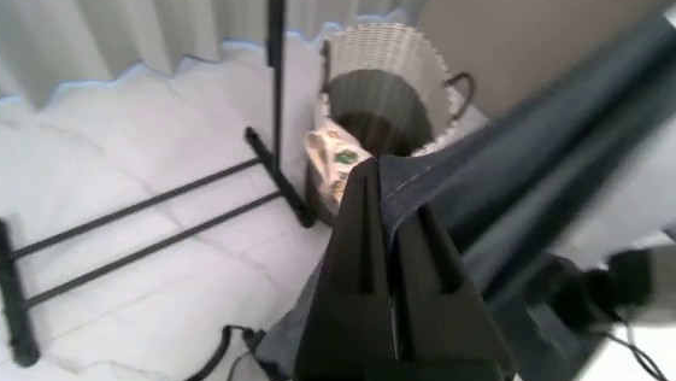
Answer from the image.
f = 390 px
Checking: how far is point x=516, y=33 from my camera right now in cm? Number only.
133.1
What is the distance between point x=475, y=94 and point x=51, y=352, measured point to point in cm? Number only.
154.9
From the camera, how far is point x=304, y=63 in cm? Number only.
156.7
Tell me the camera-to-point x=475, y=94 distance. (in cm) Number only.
154.3
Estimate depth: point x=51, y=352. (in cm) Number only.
89.6
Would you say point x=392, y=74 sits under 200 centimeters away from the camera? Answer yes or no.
yes
